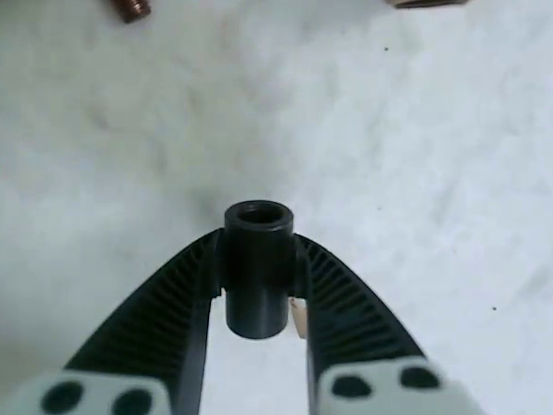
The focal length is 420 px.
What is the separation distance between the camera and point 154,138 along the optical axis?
0.466ft

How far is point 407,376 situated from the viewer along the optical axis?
7.9cm

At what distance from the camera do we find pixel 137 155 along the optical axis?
0.143m

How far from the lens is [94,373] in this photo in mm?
81

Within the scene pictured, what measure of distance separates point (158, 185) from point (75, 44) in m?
0.051

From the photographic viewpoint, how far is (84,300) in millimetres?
157

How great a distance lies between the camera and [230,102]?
5.53 inches

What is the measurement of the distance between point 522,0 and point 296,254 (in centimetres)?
11.3

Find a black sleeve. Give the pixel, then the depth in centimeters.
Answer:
(256,289), 12.5 centimeters

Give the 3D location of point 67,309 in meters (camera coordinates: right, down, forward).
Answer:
(-0.077, 0.038, 0.157)

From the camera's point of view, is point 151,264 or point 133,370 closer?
point 133,370

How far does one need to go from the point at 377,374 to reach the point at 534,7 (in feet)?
0.436

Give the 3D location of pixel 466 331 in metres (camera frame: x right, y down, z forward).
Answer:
(0.078, 0.051, 0.172)

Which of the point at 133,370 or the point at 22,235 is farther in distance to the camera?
the point at 22,235

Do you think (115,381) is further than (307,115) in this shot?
No

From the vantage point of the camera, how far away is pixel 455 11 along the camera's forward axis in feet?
0.449

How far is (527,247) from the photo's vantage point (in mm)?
163

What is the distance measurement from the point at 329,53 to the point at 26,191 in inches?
4.42
